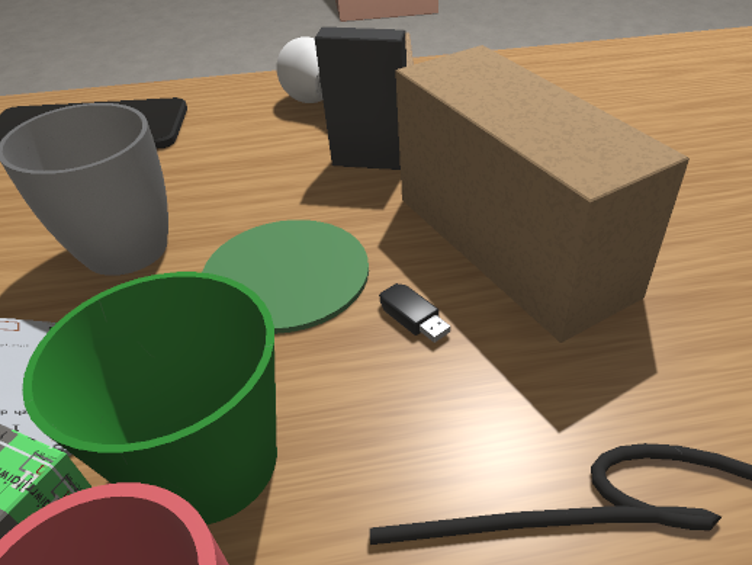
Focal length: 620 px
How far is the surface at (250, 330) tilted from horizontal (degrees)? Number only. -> 80
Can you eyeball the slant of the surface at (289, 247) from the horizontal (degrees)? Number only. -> 0
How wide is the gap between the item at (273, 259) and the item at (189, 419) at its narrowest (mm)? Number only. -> 49
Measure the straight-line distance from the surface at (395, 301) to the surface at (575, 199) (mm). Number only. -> 113
